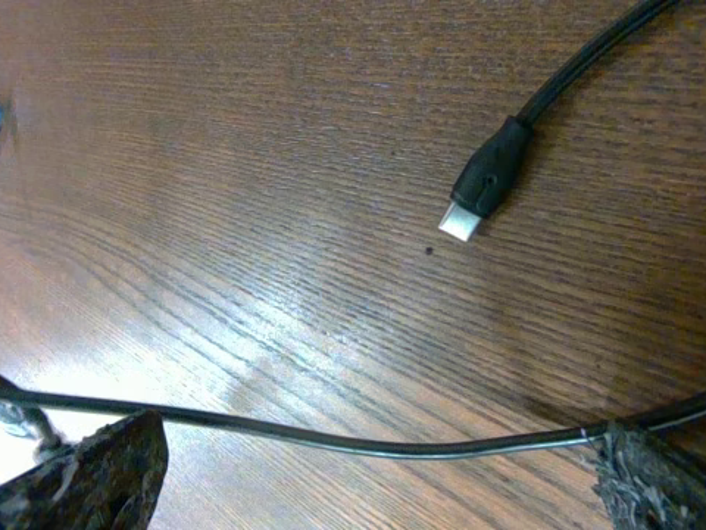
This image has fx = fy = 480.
Question: Tell me which of point 405,365 and point 265,501 is more distant from the lens.
Options: point 265,501 | point 405,365
Answer: point 265,501

Question: Give me the depth of point 318,495.
Options: 16.3 cm | 10.1 cm | 26.4 cm | 42.8 cm
Answer: 16.3 cm

Question: How far is point 366,158 from me, looking through this camera?
Options: 12.8 cm | 7.5 cm
Answer: 12.8 cm

Question: What is the depth value of point 690,420?
Options: 8.5 cm | 2.8 cm | 4.9 cm | 1.6 cm
Answer: 8.5 cm

Question: Work out how far point 109,354 is from the camera's viewpoint.
Options: 26.3 cm | 46.9 cm
Answer: 26.3 cm

Question: How far is point 189,370 from me, looking through this camera?
Options: 20.9 cm | 14.4 cm | 30.4 cm | 44.3 cm
Answer: 20.9 cm

